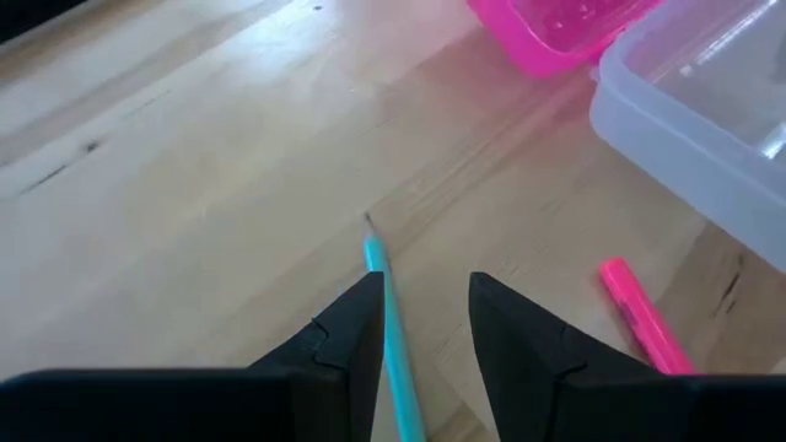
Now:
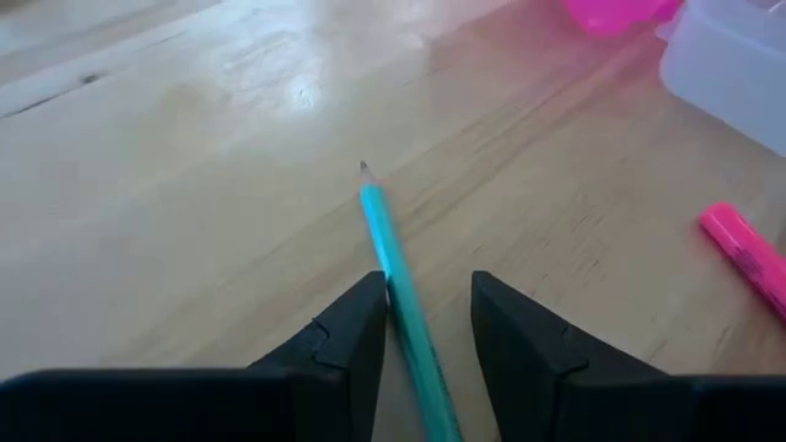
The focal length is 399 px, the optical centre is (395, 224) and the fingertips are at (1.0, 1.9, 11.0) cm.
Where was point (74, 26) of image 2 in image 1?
[73, 95]
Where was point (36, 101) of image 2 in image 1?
[46, 174]
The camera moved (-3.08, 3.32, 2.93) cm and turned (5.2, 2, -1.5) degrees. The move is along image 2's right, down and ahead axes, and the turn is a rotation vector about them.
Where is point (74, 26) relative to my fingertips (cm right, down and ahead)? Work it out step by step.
In image 1: (73, 95)
Lens distortion: small
Corrected for the turn = (73, 95) rotated by (-5.2, -2, 1.5) degrees = (61, 122)
Shift in y = 122 - 26 = 96 px
Pixels from centre = 122 - 224 = -102 px
Depth = (focal length × move down - pixels from centre × move ahead) / shift = (399 × 3.32 - (-102) × 2.93) / 96 = (1324.68 - (-298.86)) / 96 = 1623.54 / 96 = 16.9 cm
Right of the camera ≈ -13.8 cm
Down from the camera ≈ -8.5 cm
From the fingertips = (right, down, depth) - fingertips = (-13.8, -8.5, 16.9) - (1.0, 1.9, 11.0) = (-14.8, -10.4, 5.9) cm
Between the fingers? no
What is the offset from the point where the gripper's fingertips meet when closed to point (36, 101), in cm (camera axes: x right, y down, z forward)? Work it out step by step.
In image 1: (46, 174)
Lens distortion: small
Corrected for the turn = (46, 174) rotated by (-5.2, -2, 1.5) degrees = (25, 200)
Shift in y = 200 - 101 = 99 px
Pixels from centre = 200 - 224 = -24 px
Depth = (focal length × move down - pixels from centre × move ahead) / shift = (399 × 3.32 - (-24) × 2.93) / 99 = (1324.68 - (-70.32)) / 99 = 1395 / 99 = 14.1 cm
Right of the camera ≈ -12.9 cm
Down from the camera ≈ -4.4 cm
From the fingertips = (right, down, depth) - fingertips = (-12.9, -4.4, 14.1) - (1.0, 1.9, 11.0) = (-13.9, -6.3, 3.1) cm
Between the fingers? no
